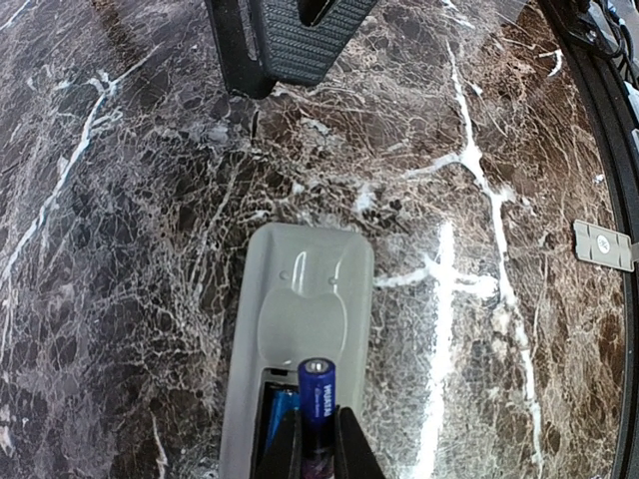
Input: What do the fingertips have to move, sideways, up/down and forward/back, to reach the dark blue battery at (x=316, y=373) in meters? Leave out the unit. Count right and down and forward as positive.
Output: -0.001, -0.022, 0.000
